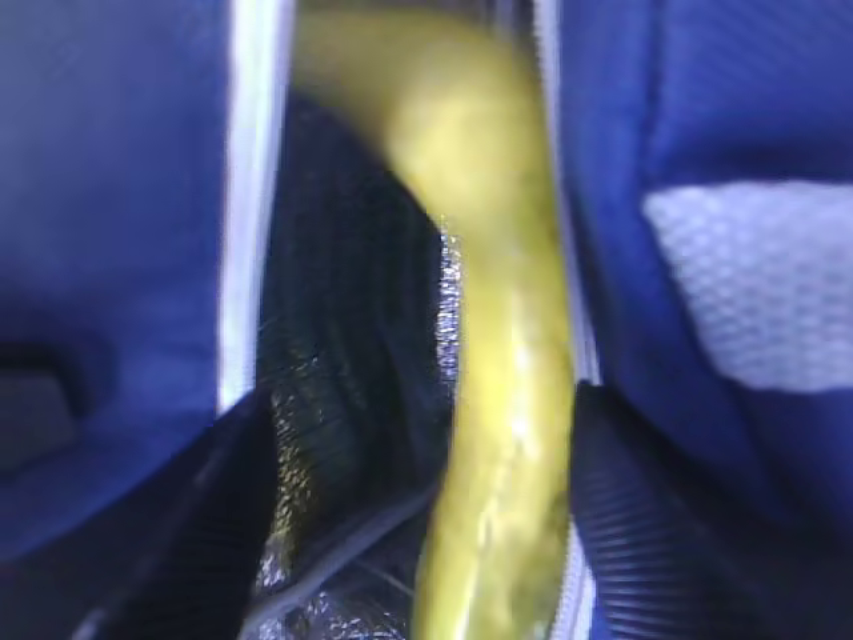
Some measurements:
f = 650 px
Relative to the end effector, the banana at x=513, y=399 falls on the right.
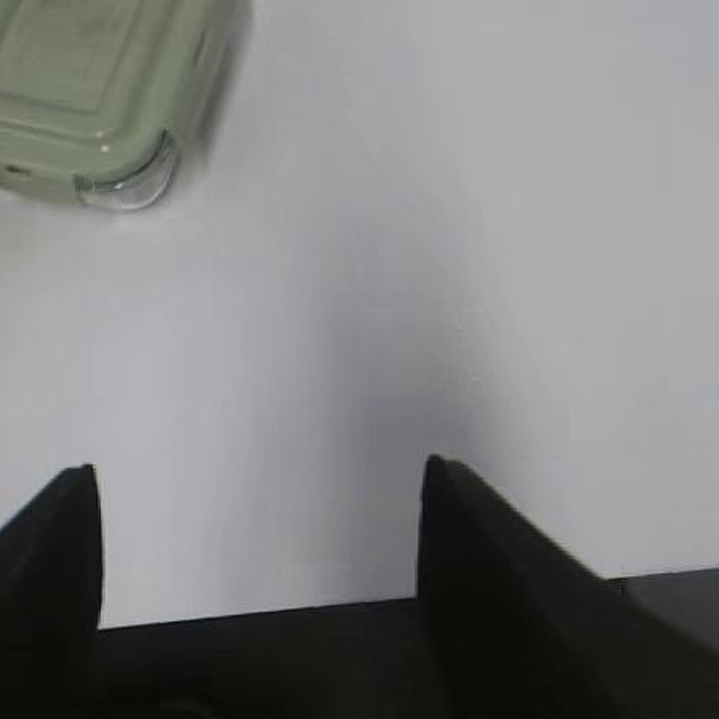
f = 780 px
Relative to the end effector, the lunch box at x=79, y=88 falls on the left.
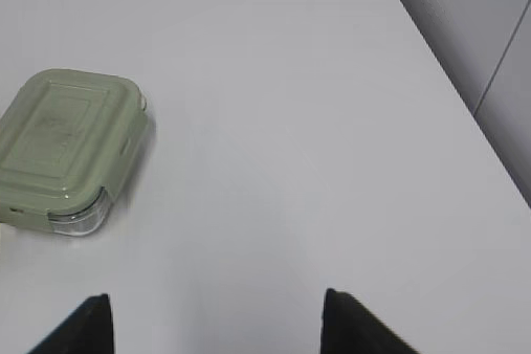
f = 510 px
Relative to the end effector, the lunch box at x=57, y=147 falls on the left.
